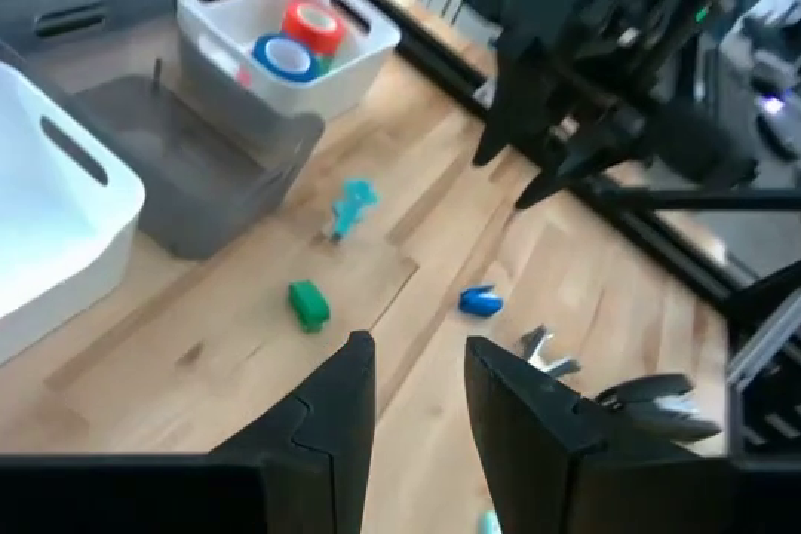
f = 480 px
Operator: If a rail moved the gripper sideways until it reached the tape seen at (x=287, y=58), would it carry the gripper left or right in the camera image?
Robot: left
Operator: Sliding the white bin seen at (x=20, y=209) straight sideways out of the frame, which way is the longer trip, left or right?
Robot: right
Operator: If you had to nudge the tape seen at (x=287, y=58) out of the gripper's reach, which direction, left or right, in the camera frame would you nudge it?
Robot: left
